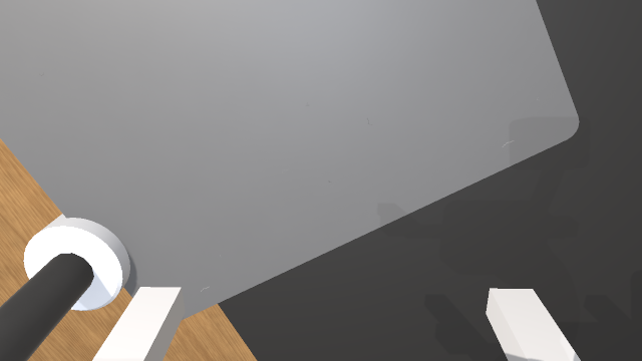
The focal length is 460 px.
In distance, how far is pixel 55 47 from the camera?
36.4cm

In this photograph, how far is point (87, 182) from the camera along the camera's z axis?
406 millimetres

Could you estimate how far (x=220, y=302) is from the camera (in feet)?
1.472

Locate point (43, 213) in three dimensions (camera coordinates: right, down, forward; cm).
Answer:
(-71.7, 8.4, 118.8)

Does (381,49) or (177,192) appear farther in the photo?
(177,192)

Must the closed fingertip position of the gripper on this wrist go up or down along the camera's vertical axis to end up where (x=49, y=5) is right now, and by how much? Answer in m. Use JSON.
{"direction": "up", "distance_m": 0.172}

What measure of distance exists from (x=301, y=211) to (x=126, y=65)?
0.187m

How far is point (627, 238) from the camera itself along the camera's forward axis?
0.409 metres

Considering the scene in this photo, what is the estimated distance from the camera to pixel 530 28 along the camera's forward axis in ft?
1.139

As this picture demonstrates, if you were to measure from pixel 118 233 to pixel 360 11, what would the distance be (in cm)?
28.9

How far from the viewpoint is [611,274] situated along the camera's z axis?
42.3 centimetres

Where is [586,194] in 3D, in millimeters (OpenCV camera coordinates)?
(228, 12, 395)

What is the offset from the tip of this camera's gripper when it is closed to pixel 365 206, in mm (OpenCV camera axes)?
(35, -15, 260)

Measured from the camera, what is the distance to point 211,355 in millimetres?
1344

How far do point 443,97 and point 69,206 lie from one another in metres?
0.340

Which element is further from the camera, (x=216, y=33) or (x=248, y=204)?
(x=248, y=204)

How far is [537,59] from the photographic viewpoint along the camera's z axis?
0.355m

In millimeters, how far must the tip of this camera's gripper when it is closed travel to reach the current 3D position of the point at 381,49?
256

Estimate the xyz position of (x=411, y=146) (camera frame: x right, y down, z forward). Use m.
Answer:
(0.076, -0.028, 0.384)

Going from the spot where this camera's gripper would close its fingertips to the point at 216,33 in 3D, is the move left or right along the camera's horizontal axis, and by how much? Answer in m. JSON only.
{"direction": "left", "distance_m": 0.085}

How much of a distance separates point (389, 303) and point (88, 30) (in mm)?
351

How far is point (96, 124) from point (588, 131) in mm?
407

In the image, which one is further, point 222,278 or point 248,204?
point 222,278

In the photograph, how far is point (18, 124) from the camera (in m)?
0.388

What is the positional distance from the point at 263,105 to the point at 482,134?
0.181 metres
